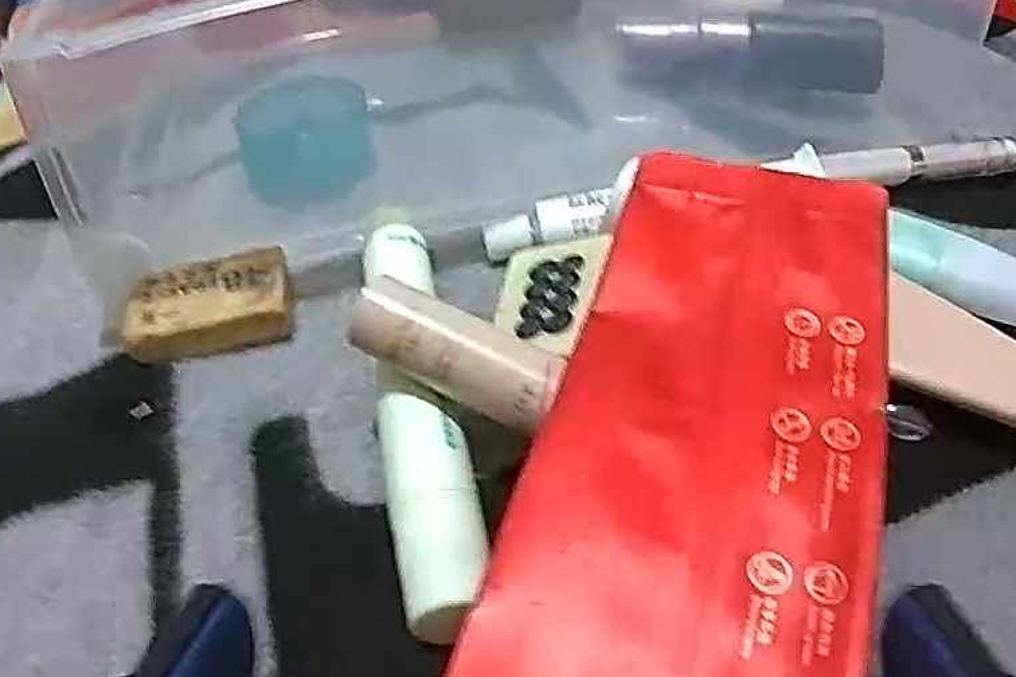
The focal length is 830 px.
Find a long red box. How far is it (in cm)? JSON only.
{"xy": [660, 654], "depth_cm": 9.7}
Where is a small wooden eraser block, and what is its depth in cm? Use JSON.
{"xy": [219, 304], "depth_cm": 17.5}
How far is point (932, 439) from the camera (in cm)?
16.0
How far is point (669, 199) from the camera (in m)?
0.15
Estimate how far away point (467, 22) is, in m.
0.17
